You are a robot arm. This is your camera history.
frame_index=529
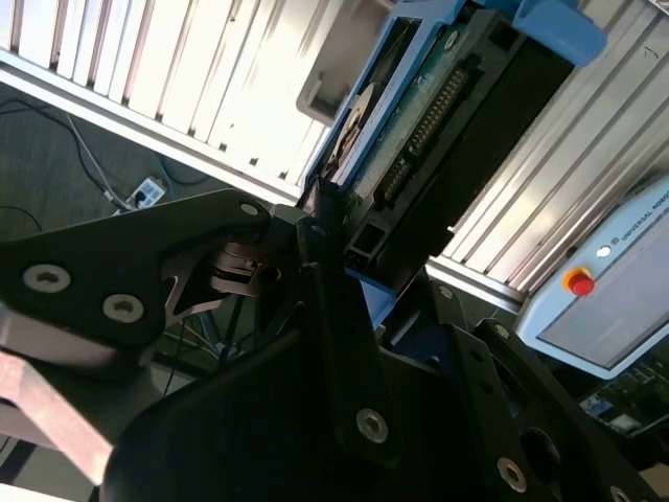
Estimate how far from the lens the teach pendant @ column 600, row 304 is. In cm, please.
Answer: 58.2 cm or so.
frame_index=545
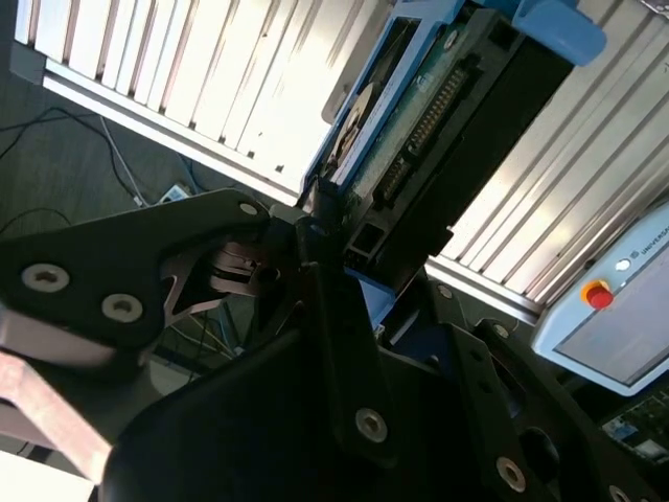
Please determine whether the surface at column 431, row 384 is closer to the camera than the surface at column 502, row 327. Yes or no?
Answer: Yes
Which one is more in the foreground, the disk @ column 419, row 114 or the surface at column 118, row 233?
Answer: The surface at column 118, row 233 is closer to the camera.
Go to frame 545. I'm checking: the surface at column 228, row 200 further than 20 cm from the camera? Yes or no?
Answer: No
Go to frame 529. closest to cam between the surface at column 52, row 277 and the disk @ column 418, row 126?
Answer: It's the surface at column 52, row 277.
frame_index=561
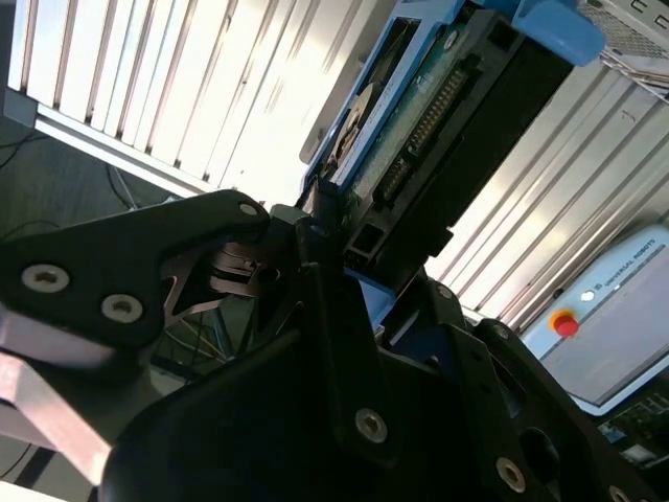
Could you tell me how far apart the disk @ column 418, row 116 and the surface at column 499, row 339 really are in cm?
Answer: Straight line: 6.7 cm.
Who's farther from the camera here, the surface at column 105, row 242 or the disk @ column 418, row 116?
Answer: The farther one is the disk @ column 418, row 116.
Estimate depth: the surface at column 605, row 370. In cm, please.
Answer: Depth: 63.2 cm.
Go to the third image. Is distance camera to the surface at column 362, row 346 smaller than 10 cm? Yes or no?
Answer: Yes
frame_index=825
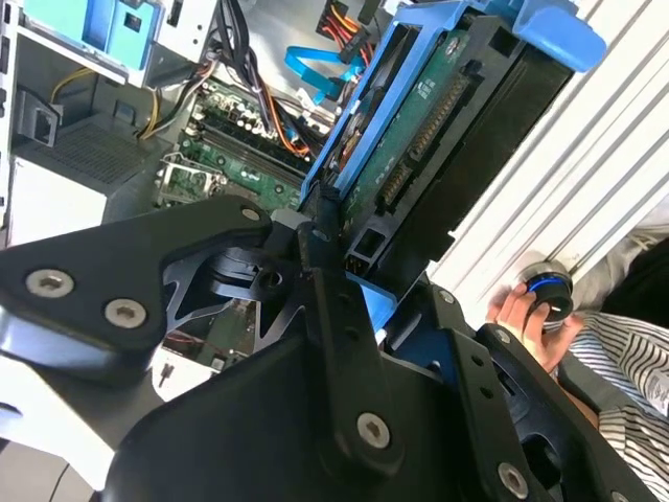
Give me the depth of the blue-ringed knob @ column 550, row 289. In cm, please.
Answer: It's roughly 52.1 cm from the lens.
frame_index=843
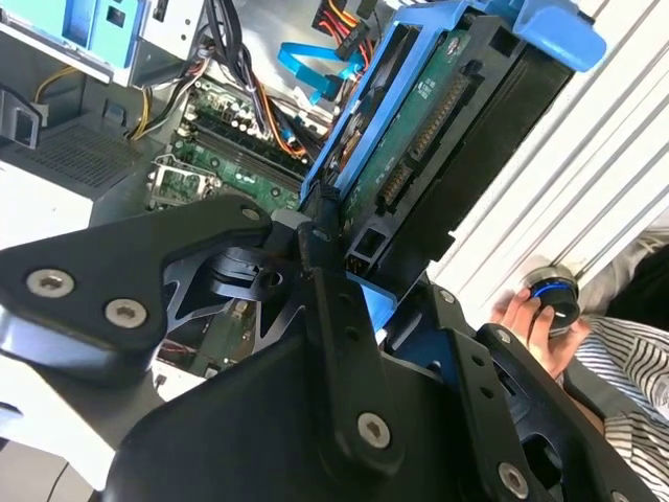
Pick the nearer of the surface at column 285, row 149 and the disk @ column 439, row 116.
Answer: The disk @ column 439, row 116 is nearer the lens.
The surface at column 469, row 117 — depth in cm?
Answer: Around 10.2 cm.
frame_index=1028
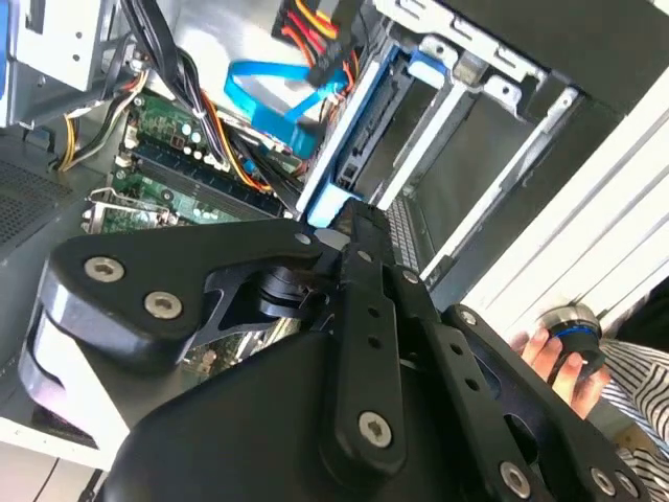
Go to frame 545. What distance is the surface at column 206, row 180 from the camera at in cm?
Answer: I'd estimate 145.2 cm.
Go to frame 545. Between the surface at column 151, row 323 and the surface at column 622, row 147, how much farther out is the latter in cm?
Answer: Something like 43.0 cm.
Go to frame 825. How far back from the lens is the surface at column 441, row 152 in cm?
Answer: It's 10.8 cm away.
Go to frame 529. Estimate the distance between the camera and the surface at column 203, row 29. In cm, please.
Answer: 43.8 cm, roughly.
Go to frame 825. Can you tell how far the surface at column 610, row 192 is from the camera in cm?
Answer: Somewhere near 48.8 cm.
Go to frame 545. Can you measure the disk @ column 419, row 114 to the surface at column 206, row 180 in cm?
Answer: About 143.5 cm apart.
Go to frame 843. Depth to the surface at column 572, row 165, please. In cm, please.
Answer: It's about 45.8 cm away.
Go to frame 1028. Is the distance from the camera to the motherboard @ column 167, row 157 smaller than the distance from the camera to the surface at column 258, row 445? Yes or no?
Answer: No
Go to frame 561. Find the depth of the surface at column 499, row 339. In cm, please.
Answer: That's 12.0 cm.
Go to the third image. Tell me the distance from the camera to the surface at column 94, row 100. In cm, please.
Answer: Somewhere near 50.9 cm.
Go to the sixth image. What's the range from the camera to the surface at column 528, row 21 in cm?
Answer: 15.7 cm.
